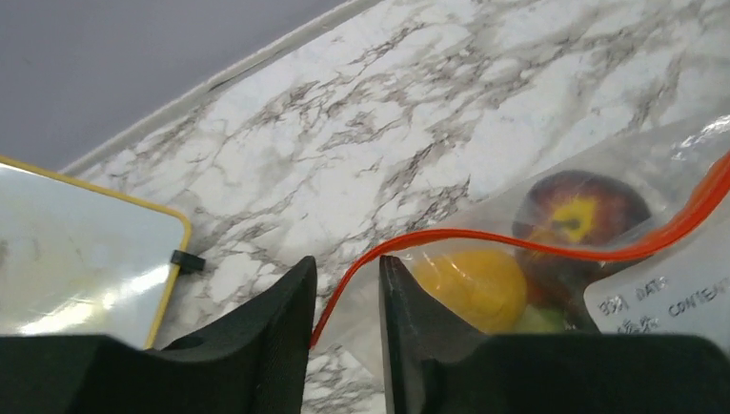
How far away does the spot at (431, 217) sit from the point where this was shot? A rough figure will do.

38 cm

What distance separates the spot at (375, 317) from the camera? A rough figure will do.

35 cm

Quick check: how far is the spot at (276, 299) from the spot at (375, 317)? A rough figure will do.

26 cm

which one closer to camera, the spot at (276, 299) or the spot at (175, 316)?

the spot at (276, 299)

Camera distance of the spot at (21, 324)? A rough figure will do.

33 cm

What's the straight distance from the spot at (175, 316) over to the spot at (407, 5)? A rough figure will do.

44 cm

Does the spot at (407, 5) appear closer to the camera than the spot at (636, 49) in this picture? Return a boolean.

false

